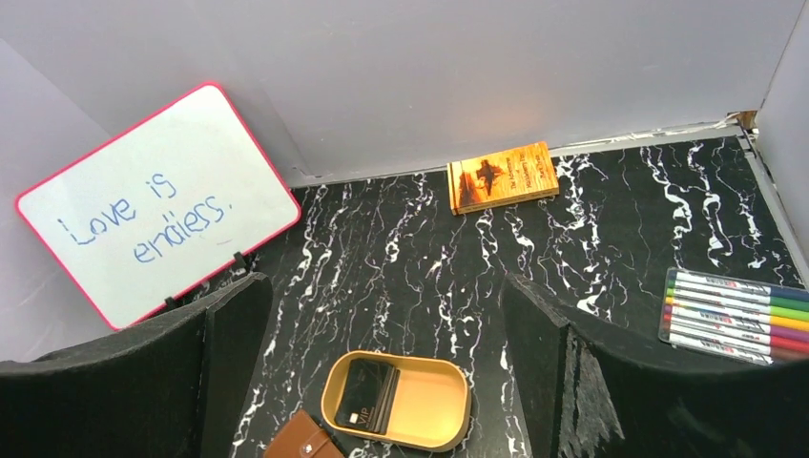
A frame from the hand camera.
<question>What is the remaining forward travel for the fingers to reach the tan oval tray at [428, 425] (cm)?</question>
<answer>6.4 cm</answer>
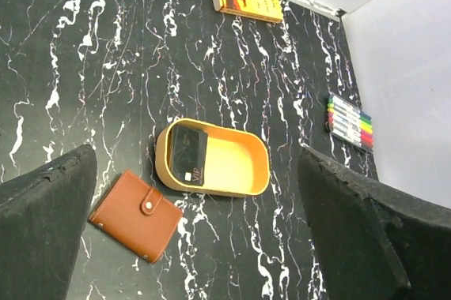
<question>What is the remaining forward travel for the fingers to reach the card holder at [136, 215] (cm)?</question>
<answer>10.1 cm</answer>
